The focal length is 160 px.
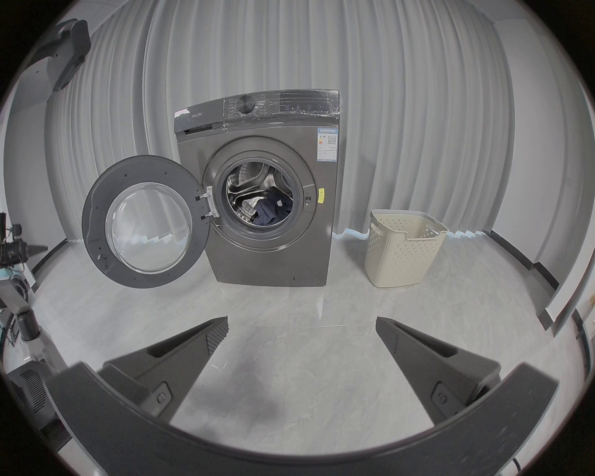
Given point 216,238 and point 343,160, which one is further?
point 343,160

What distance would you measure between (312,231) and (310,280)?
28.0 cm

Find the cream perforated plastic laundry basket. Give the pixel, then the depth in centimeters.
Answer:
(403, 249), 64.4 centimeters

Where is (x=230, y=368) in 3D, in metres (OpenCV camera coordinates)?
(-0.247, 0.477, 0.450)

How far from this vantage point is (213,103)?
1.302ft

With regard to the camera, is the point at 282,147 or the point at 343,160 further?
the point at 343,160

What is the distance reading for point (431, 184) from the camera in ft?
3.398

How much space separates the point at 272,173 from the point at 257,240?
0.366 meters

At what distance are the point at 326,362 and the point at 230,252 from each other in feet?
1.990

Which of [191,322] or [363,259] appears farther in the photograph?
[363,259]

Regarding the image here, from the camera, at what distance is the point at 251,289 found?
79.9cm

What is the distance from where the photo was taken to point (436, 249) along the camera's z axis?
0.653 metres

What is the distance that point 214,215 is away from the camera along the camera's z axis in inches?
24.16

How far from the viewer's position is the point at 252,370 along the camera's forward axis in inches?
17.93

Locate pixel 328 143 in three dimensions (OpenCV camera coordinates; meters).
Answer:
(0.099, -0.305, 0.469)

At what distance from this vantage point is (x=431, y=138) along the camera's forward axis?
32.99 inches

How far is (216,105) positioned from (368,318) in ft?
3.335

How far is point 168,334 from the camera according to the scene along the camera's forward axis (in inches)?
20.73
